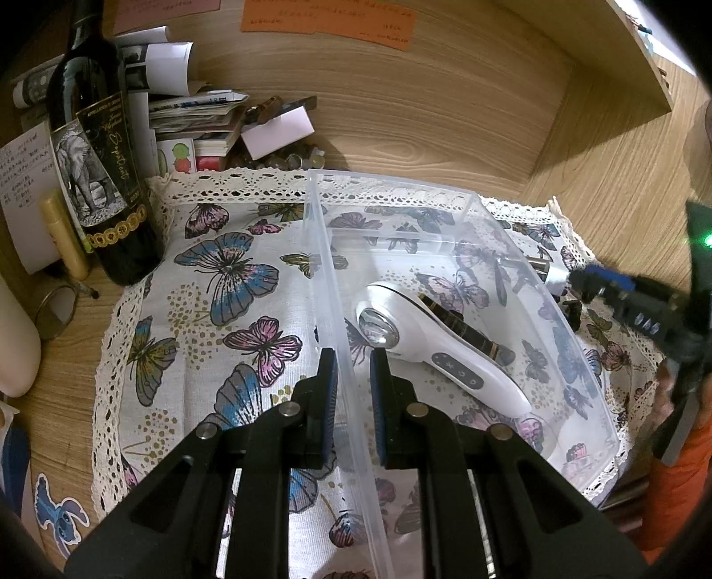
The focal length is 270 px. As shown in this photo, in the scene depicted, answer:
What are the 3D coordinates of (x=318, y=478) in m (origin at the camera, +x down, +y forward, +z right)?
(0.103, 0.122, -0.020)

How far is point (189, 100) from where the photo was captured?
166 millimetres

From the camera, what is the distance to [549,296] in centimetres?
16.1

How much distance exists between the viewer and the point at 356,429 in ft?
0.313

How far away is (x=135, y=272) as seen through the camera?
0.607ft

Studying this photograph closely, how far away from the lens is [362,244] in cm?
26.3

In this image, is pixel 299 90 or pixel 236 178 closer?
pixel 236 178

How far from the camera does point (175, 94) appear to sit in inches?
6.31

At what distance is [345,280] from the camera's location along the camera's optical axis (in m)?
0.231

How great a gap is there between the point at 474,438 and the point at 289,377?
0.392ft

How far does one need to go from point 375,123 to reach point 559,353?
343 mm

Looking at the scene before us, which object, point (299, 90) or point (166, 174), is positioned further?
point (299, 90)

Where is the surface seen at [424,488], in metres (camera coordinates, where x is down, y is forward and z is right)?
(0.047, 0.050, 0.016)

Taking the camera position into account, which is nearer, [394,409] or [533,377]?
[394,409]

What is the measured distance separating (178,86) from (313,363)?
0.843 ft

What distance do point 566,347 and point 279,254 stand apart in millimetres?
243

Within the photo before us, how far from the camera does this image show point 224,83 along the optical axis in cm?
23.0

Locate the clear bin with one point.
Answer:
(450, 250)
